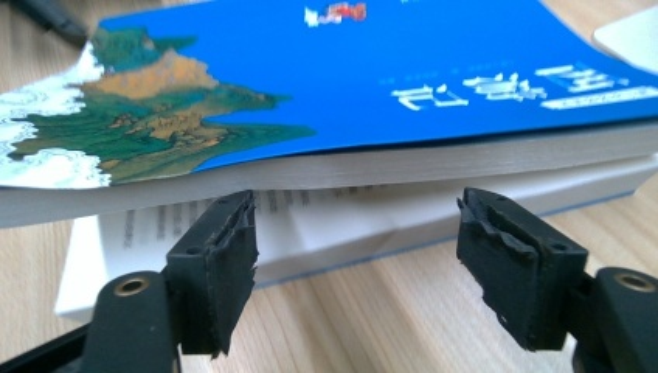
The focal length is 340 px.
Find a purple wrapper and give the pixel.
no purple wrapper in view

